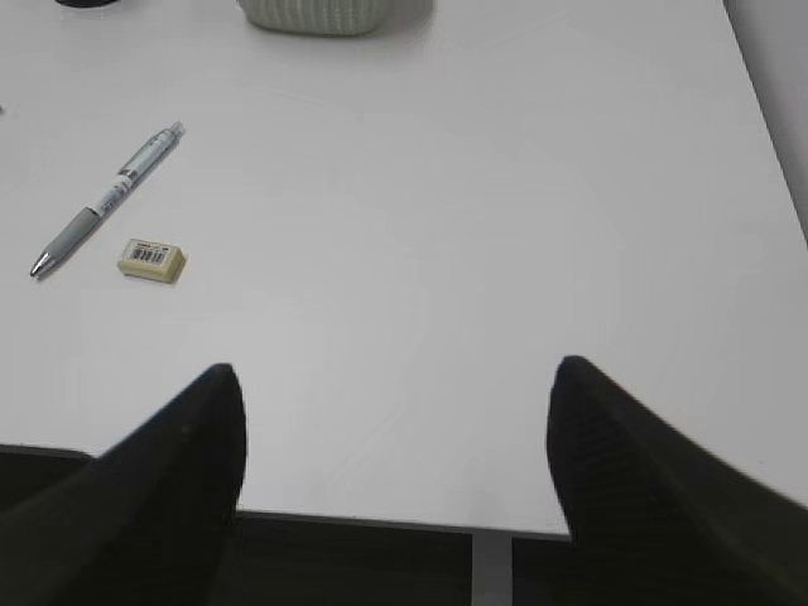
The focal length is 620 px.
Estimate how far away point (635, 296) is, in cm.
38.5
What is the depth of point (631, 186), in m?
0.43
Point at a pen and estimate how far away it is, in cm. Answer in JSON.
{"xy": [110, 201], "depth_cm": 41.1}
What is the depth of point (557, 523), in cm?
31.4
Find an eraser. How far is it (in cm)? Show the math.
Pixel: (150, 259)
Opposite edges: (148, 279), (155, 243)
Span in the image = √((155 − 148)² + (279 − 243)²) = 37 px
Actual span ≈ 2.3 cm
Depth = focal length × actual span / span in the image = 620 × 2.3 / 37 = 38.5 cm
